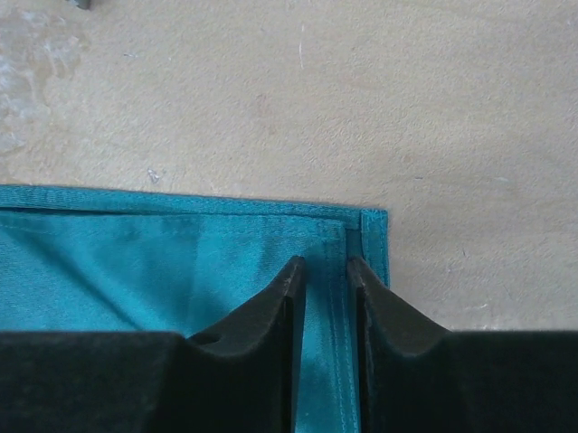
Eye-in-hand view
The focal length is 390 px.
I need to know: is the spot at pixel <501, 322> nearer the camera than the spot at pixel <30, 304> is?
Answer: Yep
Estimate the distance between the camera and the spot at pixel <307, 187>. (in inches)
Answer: Around 5.9 in
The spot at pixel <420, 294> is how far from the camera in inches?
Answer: Around 5.9 in
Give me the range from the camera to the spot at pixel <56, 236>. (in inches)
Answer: Around 6.6 in
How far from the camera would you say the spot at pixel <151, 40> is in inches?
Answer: Around 6.0 in
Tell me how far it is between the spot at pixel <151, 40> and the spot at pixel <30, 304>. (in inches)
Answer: Around 4.7 in
